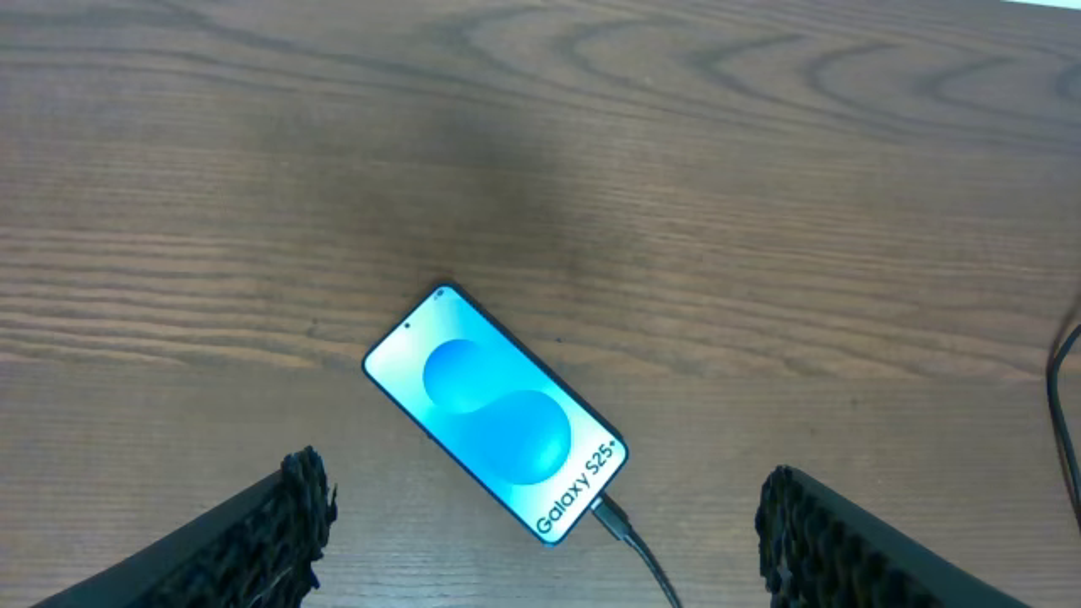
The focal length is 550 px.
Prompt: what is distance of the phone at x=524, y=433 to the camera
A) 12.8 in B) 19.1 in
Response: A) 12.8 in

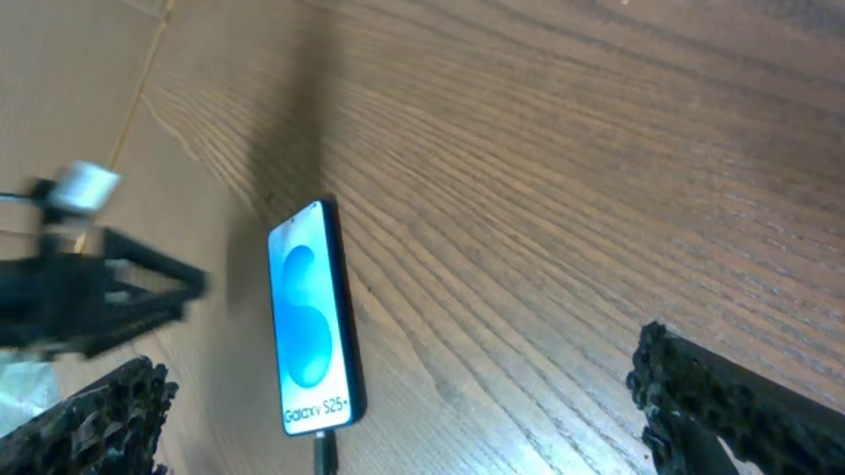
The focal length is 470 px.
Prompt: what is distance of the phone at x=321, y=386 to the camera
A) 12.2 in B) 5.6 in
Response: A) 12.2 in

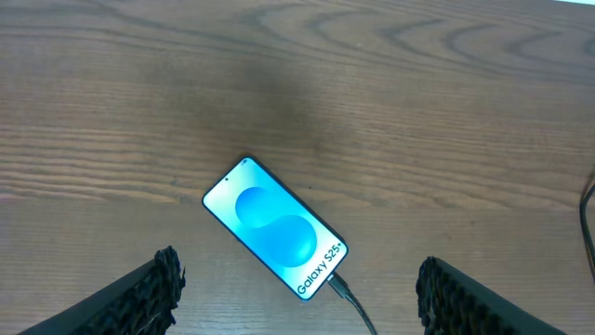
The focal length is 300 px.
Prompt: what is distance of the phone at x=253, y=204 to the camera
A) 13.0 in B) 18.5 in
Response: A) 13.0 in

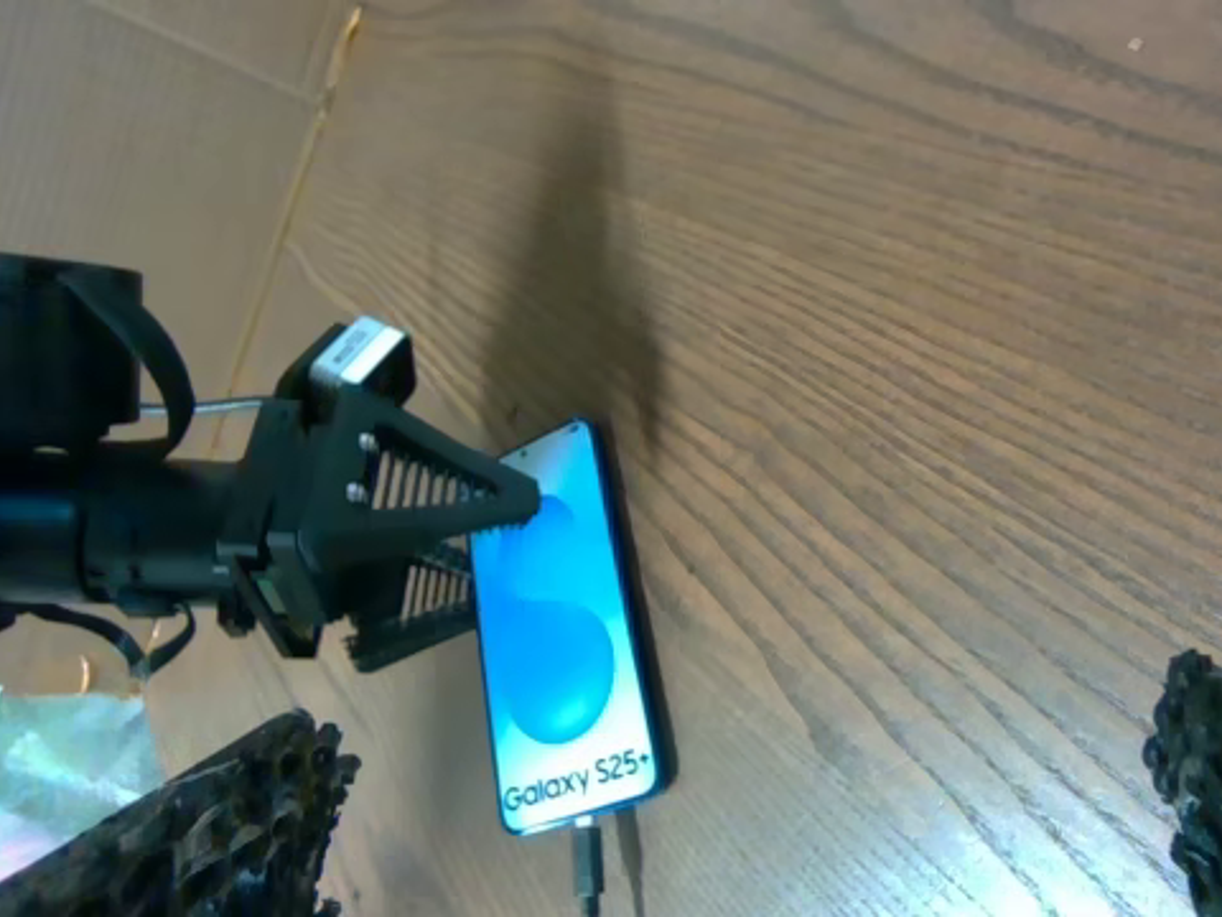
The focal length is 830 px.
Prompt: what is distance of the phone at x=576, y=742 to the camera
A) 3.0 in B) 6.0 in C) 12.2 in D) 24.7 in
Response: C) 12.2 in

